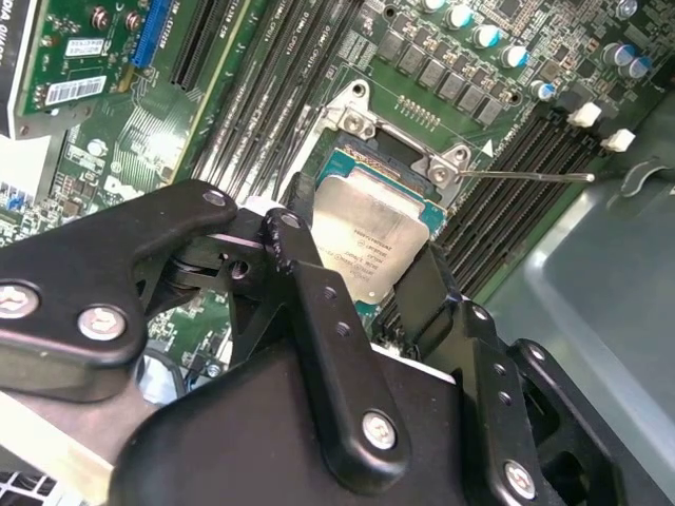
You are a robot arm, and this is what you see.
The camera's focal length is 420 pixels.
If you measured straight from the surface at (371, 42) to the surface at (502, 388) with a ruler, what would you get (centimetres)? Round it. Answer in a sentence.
The distance of the surface at (371, 42) from the surface at (502, 388) is about 15 cm.

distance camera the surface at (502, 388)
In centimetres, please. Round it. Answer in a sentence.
Measured from the camera, the surface at (502, 388) is 9 cm away.

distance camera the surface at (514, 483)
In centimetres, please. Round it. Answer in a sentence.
The surface at (514, 483) lies at roughly 7 cm from the camera.

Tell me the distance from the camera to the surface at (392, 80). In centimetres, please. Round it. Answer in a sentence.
Looking through the camera, the surface at (392, 80) is about 18 cm away.

